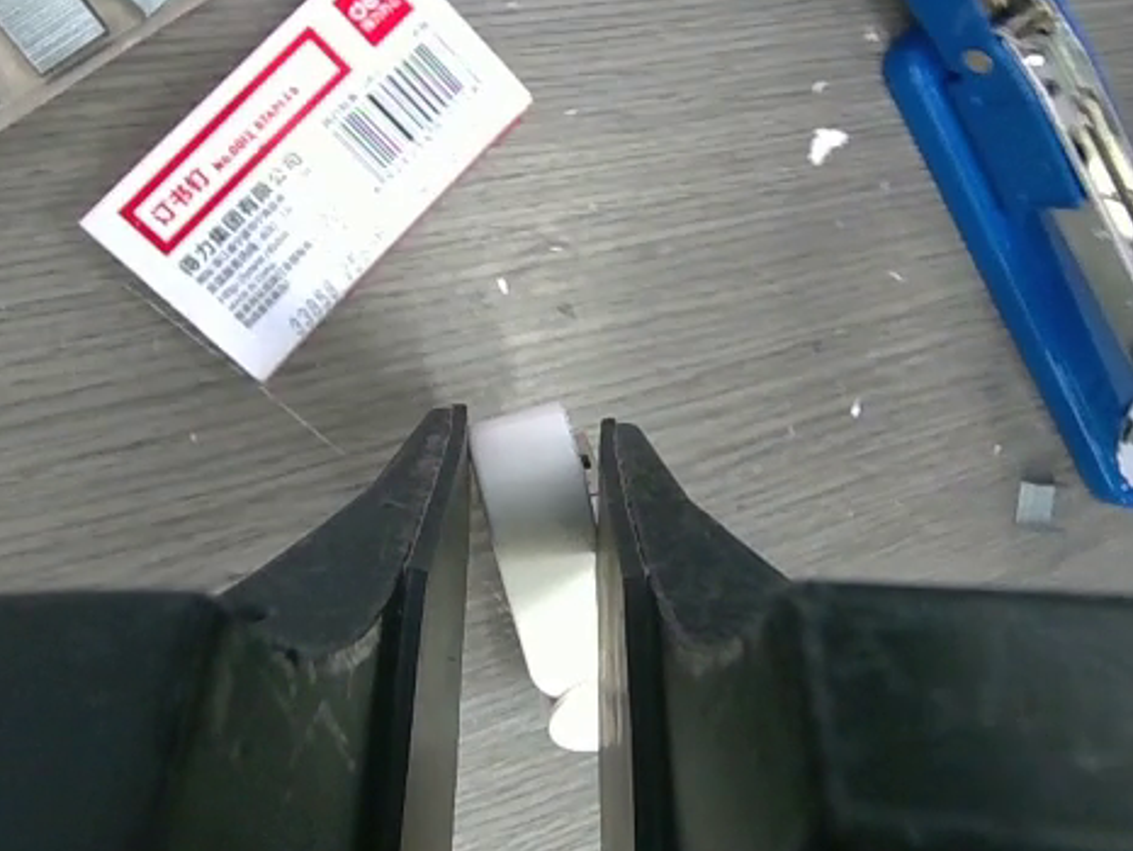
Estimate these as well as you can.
### From this vantage point, how far off is the blue stapler at pixel [995, 83]? Report lengths in cm.
20.2 cm

### From this vantage point, how far off is the red-and-white box at pixel [292, 176]? Report lengths in cm.
15.5 cm

### Set the gripper width for the red-and-white box at pixel [292, 176]: how wide is it? Report lengths in cm.
3.7 cm

### Tell me the actual length of the red-and-white box at pixel [292, 176]. Report lengths in cm.
6.8 cm

